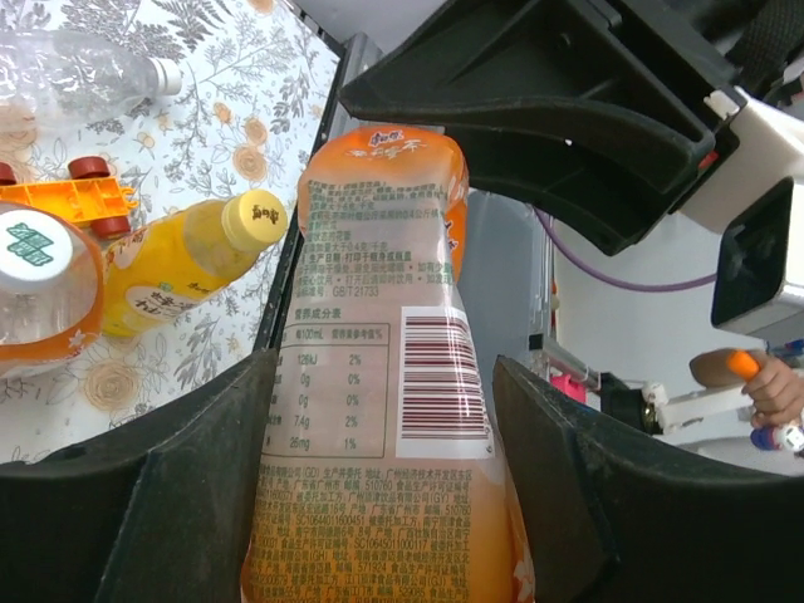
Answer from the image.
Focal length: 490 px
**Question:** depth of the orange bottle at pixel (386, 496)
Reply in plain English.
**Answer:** 109 mm or so.

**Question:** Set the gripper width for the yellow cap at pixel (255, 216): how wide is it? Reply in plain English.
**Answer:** Probably around 32 mm.

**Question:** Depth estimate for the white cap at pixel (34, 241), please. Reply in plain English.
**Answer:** 190 mm, roughly.

